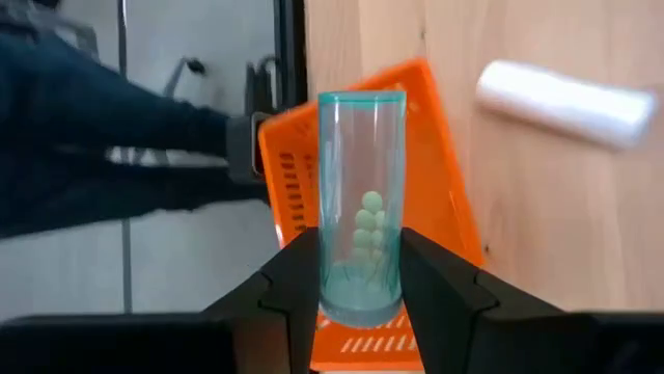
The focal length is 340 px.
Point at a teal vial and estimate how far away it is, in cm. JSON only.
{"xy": [361, 197], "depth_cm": 9.3}
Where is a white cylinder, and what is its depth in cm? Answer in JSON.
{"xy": [566, 101], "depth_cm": 16.7}
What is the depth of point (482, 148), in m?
0.207
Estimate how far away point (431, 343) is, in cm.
8.0
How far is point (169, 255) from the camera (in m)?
1.496
